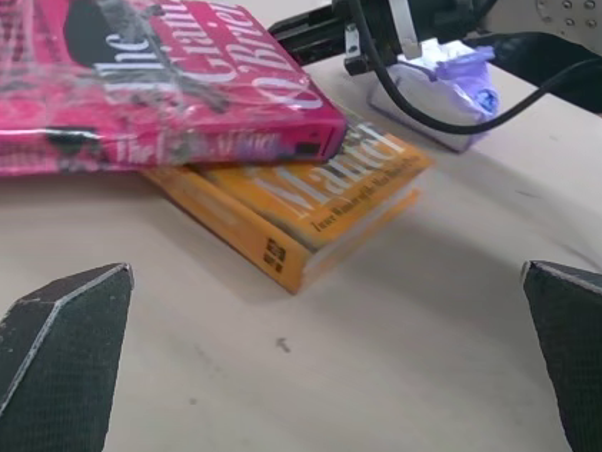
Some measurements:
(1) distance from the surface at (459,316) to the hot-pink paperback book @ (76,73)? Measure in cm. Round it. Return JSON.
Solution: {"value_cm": 23}
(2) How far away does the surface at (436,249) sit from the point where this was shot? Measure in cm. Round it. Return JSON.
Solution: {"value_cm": 35}
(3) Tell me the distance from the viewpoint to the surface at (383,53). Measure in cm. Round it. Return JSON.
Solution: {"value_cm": 35}
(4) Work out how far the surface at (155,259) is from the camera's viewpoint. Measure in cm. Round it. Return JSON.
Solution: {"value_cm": 26}
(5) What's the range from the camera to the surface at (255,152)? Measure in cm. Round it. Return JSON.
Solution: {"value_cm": 29}
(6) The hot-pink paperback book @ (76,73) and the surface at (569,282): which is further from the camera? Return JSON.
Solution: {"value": "hot-pink paperback book @ (76,73)"}
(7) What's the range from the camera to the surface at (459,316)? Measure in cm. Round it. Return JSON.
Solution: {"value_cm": 30}
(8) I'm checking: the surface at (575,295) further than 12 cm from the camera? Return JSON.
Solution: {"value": false}
